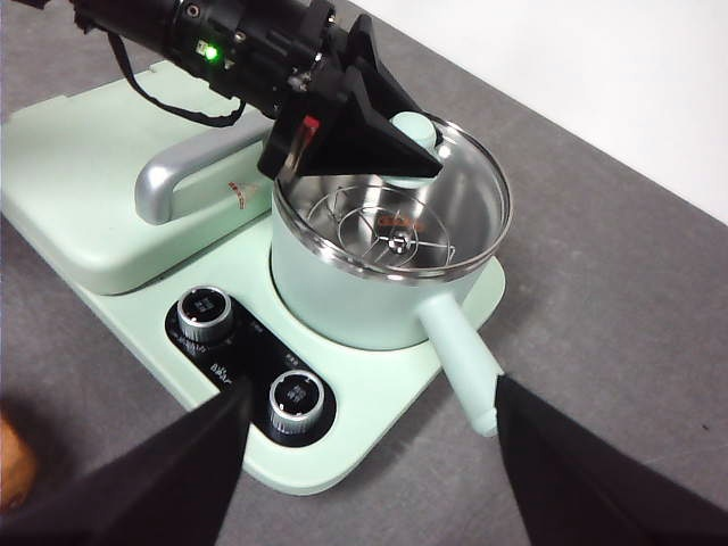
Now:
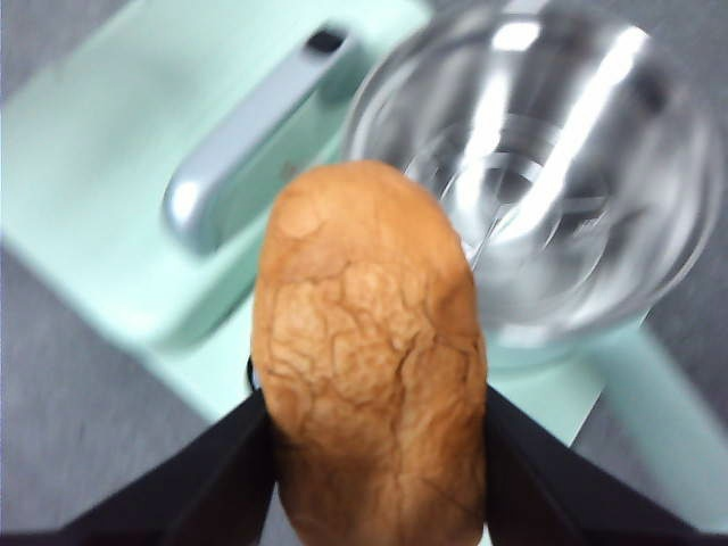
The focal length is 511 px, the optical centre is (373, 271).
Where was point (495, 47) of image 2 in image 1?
hidden
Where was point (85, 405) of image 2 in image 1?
[4, 350]
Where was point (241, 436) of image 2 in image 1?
on the gripper
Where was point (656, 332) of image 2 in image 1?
hidden
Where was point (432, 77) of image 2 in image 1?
hidden
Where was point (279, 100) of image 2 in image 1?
[237, 135]
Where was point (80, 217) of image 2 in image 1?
[64, 187]
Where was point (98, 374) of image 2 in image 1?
[23, 329]
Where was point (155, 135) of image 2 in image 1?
[137, 149]
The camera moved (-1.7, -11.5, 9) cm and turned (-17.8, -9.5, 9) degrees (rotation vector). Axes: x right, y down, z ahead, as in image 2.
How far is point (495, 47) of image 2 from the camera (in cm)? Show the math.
Same point in image 1: hidden, so can't triangulate
Depth ≈ 24.5 cm
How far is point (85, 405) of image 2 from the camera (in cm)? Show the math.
Same point in image 1: (4, 350)
Lens distortion: small
Without the rotation = (4, 350) rotated by (17.8, 9.5, -9) degrees = (127, 235)
Shift in y = 235 - 405 = -170 px
Pixels from centre = 235 - 271 = -36 px
Depth = (focal length · move down - pixels from centre · move ahead) / shift = (511 · (-11.5) - (-36) · 9) / (-170) = (-5876.5 - (-324)) / (-170) = -5552.5 / (-170) = 32.7 cm
